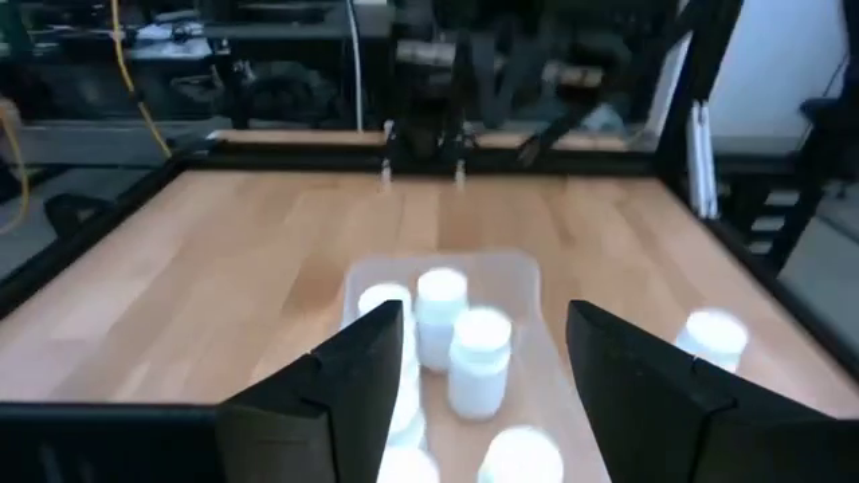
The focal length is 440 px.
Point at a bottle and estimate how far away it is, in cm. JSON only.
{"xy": [481, 328], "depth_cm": 28.4}
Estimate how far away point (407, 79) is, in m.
0.384
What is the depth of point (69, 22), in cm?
199.8
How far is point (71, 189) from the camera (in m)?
2.402
